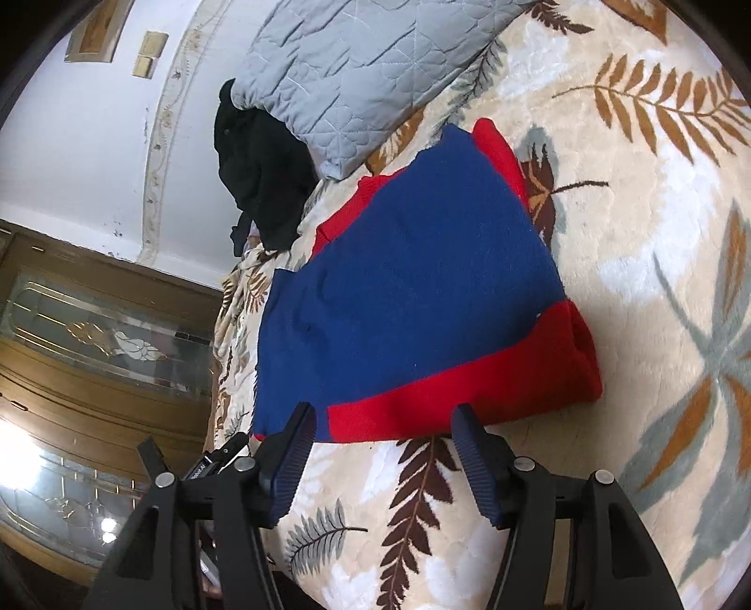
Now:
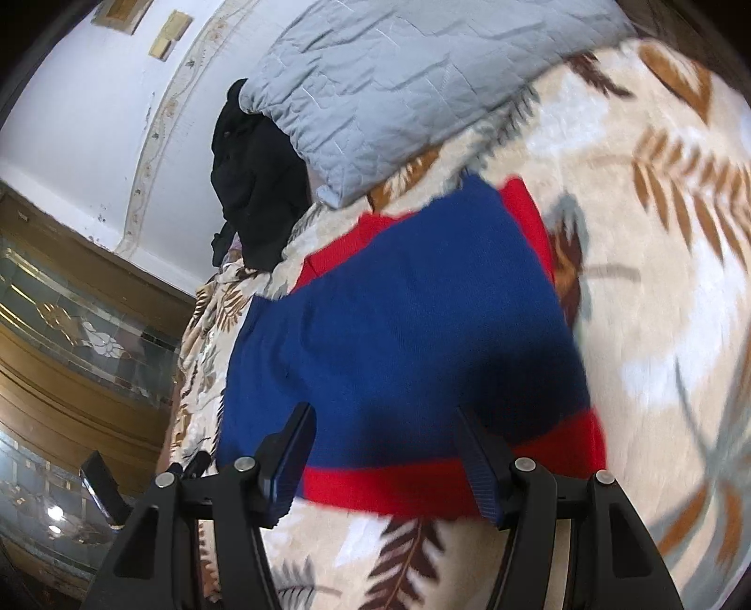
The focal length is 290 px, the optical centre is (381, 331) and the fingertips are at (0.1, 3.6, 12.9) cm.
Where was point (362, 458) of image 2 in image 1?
[377, 387]
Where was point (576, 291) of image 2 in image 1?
[551, 211]
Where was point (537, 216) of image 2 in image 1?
[509, 152]
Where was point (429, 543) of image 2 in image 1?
[441, 464]
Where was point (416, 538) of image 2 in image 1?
[429, 460]
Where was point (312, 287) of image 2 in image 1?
[326, 253]
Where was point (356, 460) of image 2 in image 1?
[375, 391]
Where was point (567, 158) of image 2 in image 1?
[534, 97]
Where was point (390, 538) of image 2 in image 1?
[406, 464]
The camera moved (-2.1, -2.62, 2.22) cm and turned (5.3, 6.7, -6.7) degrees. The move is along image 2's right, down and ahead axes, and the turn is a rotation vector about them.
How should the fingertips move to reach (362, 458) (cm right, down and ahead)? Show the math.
Match in image 1: (377, 387)
Lens distortion: too large to triangulate
Depth: about 17.4 cm
Right of the camera: about -1.2 cm
Down from the camera: about 8.2 cm
Offset = (right, down, depth) - fingertips = (-1.2, 8.2, 17.4) - (0.1, 3.6, 12.9) = (-1.3, 4.6, 4.5) cm
If I closed now, would that point be between the fingertips? no
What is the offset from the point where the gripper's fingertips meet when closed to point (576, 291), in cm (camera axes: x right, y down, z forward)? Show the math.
Match in image 1: (551, 211)
Lens distortion: large, but it has little effect on this depth
Corrected for the turn = (551, 211) rotated by (-5.3, -6.7, 6.7) degrees = (514, 264)
Disparity in x = 514 - 576 = -62 px
Pixels from centre = 514 - 381 = 133 px
Depth = (focal length * move right - pixels from centre * move ahead) / disparity = (290 * (-2.1) - 133 * 2.22) / (-62) = (-609 - 295.26) / (-62) = -904.26 / (-62) = 14.6 cm
Right of the camera: about 11.9 cm
Down from the camera: about -2.4 cm
Offset = (right, down, depth) - fingertips = (11.9, -2.4, 14.6) - (0.1, 3.6, 12.9) = (11.8, -6.0, 1.7) cm
If I closed now, would that point be between the fingertips? no
